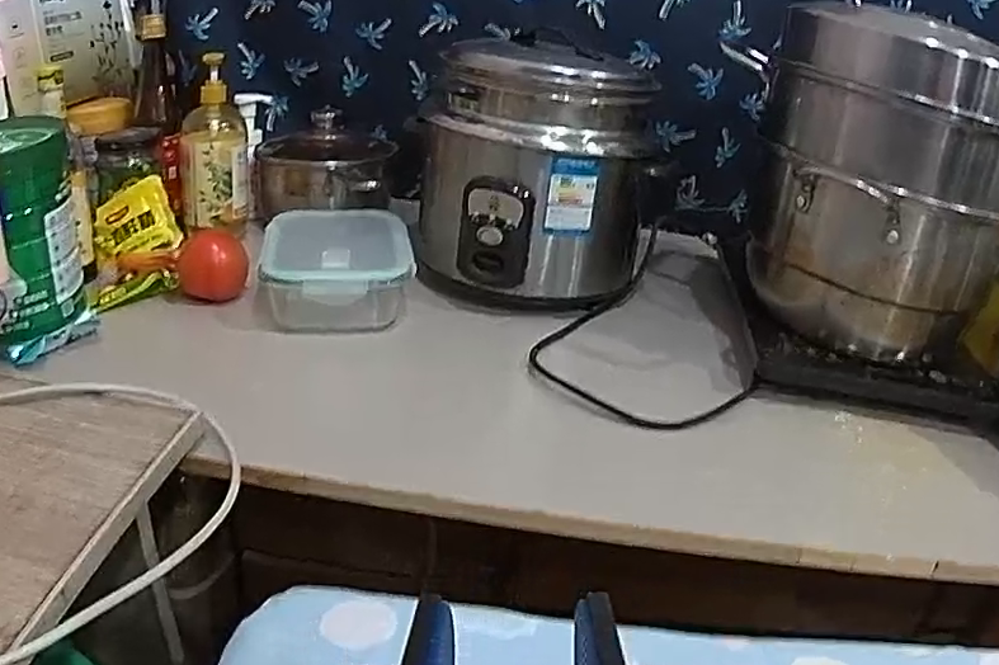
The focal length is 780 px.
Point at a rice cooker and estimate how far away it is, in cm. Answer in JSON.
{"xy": [535, 136], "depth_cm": 70.1}
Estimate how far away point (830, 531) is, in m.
0.54
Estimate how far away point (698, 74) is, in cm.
91.7
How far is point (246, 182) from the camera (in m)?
0.89
